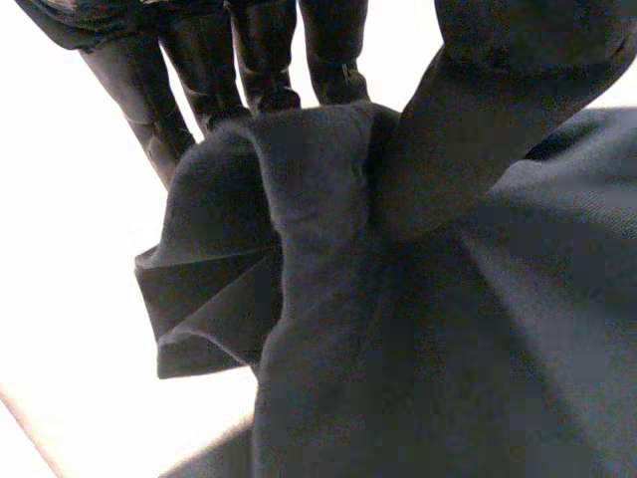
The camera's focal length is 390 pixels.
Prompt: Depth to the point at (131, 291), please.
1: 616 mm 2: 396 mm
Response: 1: 616 mm

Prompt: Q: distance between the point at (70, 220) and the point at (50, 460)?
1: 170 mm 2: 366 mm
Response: 2: 366 mm

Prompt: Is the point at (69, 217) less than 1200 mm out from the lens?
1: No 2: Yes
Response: 2: Yes

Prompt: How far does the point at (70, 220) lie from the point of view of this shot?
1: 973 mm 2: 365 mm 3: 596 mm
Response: 3: 596 mm

